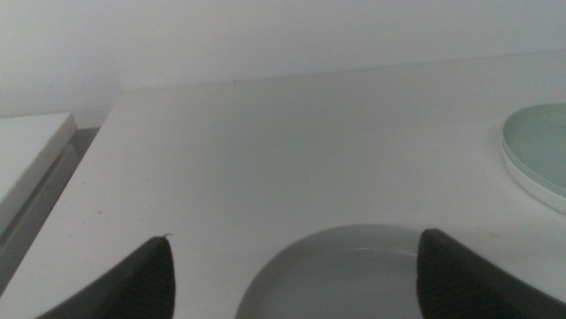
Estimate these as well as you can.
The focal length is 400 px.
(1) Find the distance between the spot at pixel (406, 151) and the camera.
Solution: Approximately 422 mm.
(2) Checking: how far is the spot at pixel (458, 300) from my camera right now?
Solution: Approximately 94 mm.
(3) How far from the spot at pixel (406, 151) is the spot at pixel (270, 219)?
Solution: Approximately 169 mm.
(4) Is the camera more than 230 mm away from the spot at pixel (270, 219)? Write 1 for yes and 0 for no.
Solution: 1
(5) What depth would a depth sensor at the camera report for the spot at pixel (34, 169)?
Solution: Approximately 459 mm.
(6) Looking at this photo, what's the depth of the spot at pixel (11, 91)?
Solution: Approximately 595 mm.
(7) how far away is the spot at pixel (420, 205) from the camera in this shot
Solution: Approximately 352 mm.
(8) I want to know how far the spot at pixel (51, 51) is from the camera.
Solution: Approximately 565 mm.
